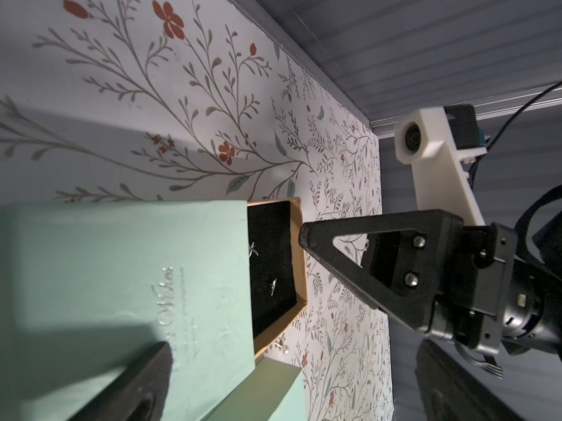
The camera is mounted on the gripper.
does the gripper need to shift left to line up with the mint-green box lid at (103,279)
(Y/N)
Y
